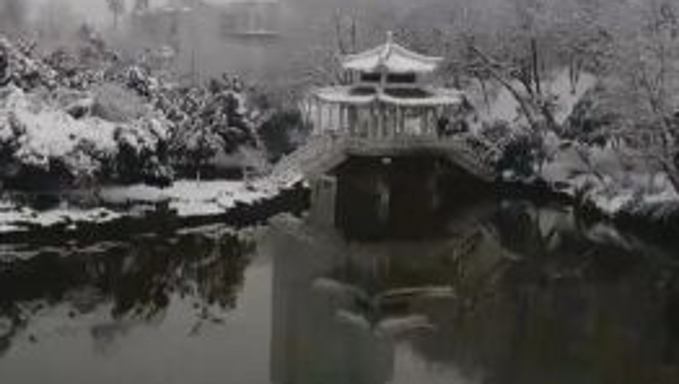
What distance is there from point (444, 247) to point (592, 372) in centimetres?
1101

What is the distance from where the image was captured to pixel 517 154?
3707cm

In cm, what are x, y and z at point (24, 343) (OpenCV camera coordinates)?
(-484, 233, 1607)

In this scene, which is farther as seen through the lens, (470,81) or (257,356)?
(470,81)

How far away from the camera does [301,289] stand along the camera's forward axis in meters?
20.9

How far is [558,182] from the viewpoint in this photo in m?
34.7

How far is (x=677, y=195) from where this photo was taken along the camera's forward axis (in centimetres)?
2733

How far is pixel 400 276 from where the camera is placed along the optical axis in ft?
74.2

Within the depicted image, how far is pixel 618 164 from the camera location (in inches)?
1283

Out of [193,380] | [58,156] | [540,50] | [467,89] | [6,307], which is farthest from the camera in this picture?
[467,89]

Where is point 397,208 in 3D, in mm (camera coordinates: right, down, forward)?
(1824, 527, 33262)

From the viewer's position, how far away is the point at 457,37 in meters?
41.1

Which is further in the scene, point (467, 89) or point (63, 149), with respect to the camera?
point (467, 89)

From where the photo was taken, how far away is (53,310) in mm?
18281

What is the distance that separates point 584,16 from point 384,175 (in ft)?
29.8

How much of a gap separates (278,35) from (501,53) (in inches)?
1157

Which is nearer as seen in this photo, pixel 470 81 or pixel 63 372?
pixel 63 372

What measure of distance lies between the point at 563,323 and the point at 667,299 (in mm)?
2806

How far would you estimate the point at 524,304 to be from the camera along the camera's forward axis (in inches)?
772

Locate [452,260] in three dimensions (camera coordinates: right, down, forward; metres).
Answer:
(2.59, 1.58, 24.41)

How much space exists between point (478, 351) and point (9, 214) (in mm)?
12984

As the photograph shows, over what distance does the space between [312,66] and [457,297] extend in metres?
31.8

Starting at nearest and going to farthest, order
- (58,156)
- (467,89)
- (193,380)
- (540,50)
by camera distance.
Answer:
1. (193,380)
2. (58,156)
3. (540,50)
4. (467,89)
